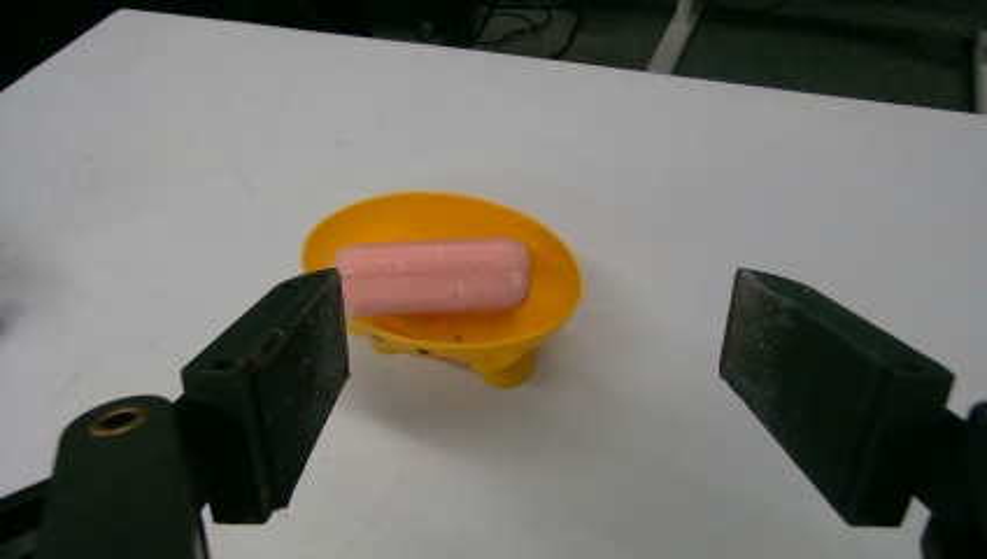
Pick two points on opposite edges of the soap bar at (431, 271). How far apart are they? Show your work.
Real span ≈ 2.8 cm
Endpoints: (430, 240), (434, 313)
Span in the image = sqrt((434 - 430)^2 + (313 - 240)^2) = 73 px
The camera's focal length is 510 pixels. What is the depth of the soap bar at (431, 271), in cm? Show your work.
Distance = focal length * real span / span in the image = 510 * 2.8 / 73 = 19.6 cm
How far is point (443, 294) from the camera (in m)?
0.191
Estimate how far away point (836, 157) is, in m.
0.293
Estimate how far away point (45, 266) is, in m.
0.327
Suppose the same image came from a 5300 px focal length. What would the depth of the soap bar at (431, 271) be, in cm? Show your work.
Distance = focal length * real span / span in the image = 5300 * 2.8 / 73 = 203.3 cm
